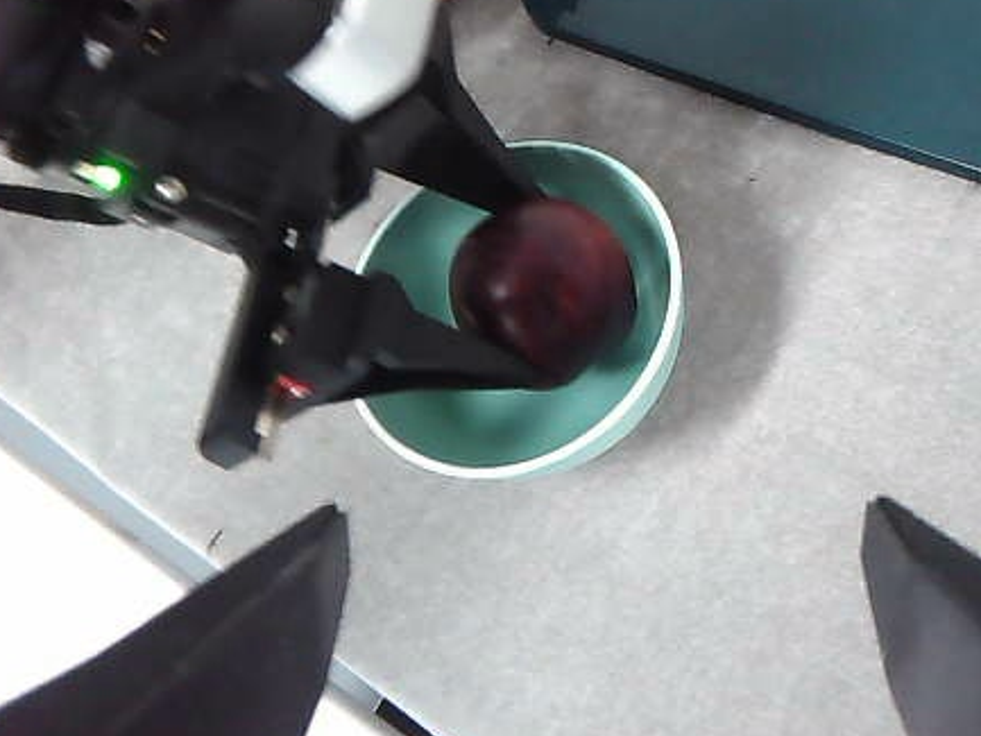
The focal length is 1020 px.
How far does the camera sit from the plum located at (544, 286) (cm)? about 30.2 centimetres
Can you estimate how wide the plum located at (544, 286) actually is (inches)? about 2.3 inches
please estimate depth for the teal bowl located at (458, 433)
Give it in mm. about 351 millimetres
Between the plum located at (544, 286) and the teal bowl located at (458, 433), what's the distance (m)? about 0.078 metres
